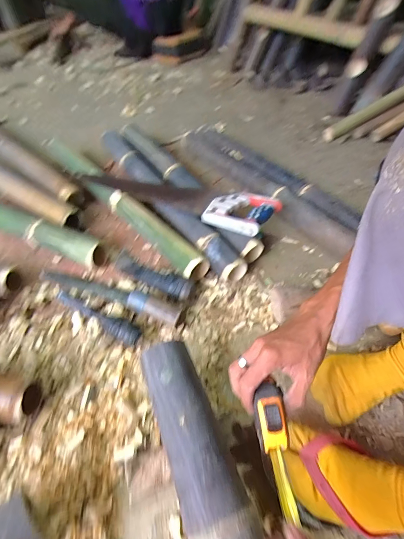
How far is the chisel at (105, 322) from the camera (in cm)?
54.1
